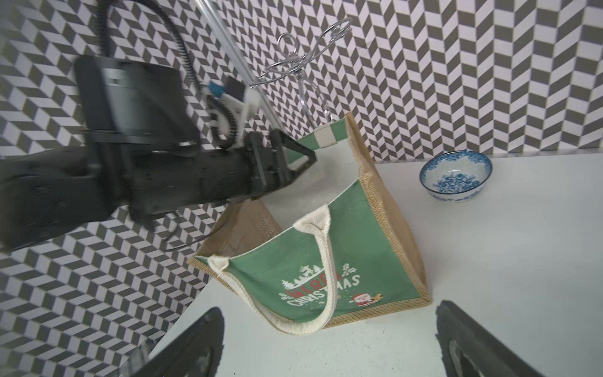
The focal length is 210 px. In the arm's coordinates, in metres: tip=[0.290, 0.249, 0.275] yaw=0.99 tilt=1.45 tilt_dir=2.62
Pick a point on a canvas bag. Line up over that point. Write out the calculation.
Canvas bag: pixel (348, 246)
Spot straight below the gripper: below the image
Offset right in the image ≈ -0.005 m
Offset up in the image ≈ 0.121 m
Image right, in the arm's axes = (cos(yaw), sin(yaw)) = (cos(0.99), sin(0.99)) = (0.549, 0.836)
Image up, in the arm's axes = (-sin(yaw), cos(yaw)) = (-0.836, 0.549)
Move = offset right × image right + offset up × image up = -0.005 × (0.549, 0.836) + 0.121 × (-0.836, 0.549) = (-0.104, 0.062) m
New position = tip + move = (0.290, 0.249) + (-0.104, 0.062) = (0.186, 0.311) m
Length of the move = √((-0.104)² + 0.062²) = 0.121 m
Lined up before moving (within 0.02 m)? 0.121 ≥ 0.02, so no
